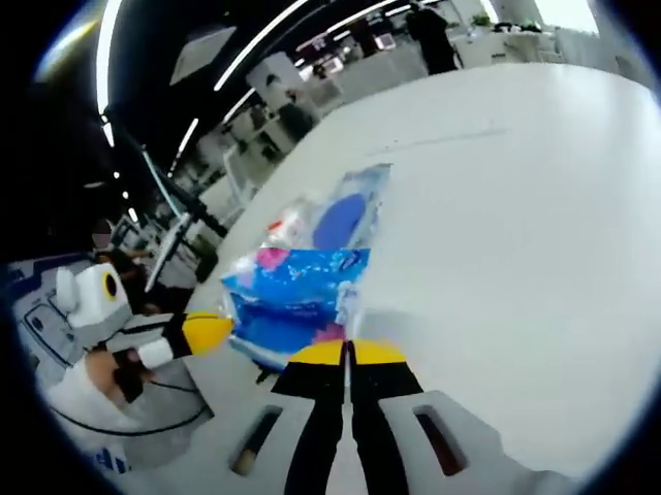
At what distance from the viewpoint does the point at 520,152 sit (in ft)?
0.735

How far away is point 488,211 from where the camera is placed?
0.210 m

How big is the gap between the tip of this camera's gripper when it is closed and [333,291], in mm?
36

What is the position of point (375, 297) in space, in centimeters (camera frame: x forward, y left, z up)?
(23.0, -3.5, -6.1)

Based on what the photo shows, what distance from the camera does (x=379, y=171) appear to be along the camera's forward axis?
1.064 feet

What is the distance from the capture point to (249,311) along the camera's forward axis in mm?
178

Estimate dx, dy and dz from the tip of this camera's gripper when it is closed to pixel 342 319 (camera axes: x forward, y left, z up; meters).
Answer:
(0.018, 0.012, 0.001)

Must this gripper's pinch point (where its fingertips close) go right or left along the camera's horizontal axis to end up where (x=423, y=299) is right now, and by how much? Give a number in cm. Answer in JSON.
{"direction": "right", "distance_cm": 6.7}

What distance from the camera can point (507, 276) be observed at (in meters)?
0.159

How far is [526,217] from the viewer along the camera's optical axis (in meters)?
0.175

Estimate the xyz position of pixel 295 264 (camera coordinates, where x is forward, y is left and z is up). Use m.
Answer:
(0.178, 0.039, -0.019)

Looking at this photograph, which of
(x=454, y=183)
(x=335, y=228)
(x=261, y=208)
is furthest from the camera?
(x=261, y=208)

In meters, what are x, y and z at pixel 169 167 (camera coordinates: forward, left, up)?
(3.554, 3.868, 1.656)

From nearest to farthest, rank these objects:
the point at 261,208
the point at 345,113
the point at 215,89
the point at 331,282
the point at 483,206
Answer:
the point at 331,282 < the point at 483,206 < the point at 261,208 < the point at 345,113 < the point at 215,89

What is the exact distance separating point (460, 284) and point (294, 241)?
25.4cm

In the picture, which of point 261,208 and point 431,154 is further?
point 261,208

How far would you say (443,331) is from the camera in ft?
0.548

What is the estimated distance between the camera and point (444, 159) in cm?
30.5

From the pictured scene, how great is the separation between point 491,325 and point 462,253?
83 millimetres

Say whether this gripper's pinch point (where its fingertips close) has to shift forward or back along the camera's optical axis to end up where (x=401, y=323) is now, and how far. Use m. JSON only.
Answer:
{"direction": "forward", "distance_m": 0.067}

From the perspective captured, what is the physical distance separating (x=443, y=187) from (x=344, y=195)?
15.7cm

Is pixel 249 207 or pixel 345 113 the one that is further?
pixel 345 113

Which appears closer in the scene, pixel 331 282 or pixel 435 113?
pixel 331 282

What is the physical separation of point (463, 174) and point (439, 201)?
6.2 centimetres

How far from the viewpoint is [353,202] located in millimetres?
328

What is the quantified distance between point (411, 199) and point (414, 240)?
7.4 centimetres

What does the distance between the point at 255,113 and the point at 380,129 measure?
167.81 inches
